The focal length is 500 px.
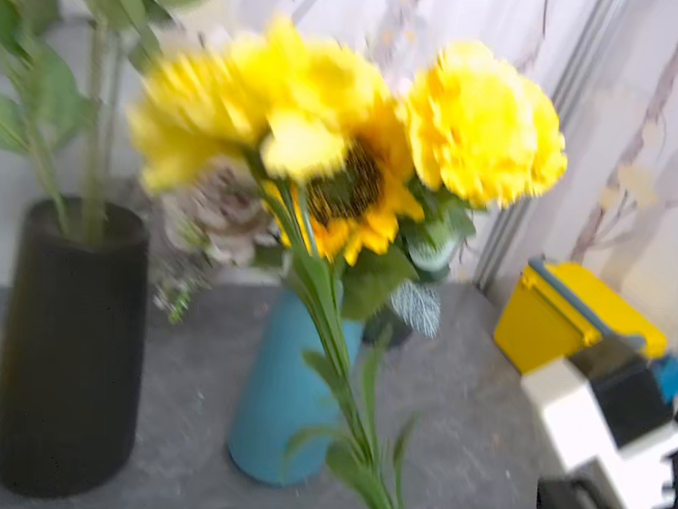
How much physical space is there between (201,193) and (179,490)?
281 millimetres

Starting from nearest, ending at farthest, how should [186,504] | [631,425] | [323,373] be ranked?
[631,425] → [323,373] → [186,504]

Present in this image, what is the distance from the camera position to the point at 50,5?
1.333ft

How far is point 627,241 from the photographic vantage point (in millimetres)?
778

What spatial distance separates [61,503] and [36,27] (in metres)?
0.323

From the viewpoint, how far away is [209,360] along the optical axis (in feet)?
1.945

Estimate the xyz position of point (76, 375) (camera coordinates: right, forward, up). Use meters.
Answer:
(-0.173, 0.371, -0.078)

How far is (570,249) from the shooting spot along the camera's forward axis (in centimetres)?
86.9

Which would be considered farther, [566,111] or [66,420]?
[566,111]

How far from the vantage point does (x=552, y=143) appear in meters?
0.282

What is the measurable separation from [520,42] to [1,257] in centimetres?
76.8

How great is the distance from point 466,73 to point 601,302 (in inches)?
24.75

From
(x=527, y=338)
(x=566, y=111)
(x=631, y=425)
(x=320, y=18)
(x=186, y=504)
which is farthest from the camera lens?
(x=566, y=111)

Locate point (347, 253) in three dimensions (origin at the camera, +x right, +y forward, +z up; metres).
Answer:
(0.007, 0.264, 0.000)

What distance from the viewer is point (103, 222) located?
38.6 cm

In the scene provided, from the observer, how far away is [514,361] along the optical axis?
0.767 m

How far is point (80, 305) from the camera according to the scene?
352 millimetres

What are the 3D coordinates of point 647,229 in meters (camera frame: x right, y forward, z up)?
(0.510, 0.752, 0.039)

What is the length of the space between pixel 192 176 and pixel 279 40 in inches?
1.98

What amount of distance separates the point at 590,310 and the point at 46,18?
66.6 centimetres

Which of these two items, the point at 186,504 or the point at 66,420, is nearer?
the point at 66,420

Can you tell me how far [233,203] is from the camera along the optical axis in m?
0.285

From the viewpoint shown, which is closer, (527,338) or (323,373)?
(323,373)
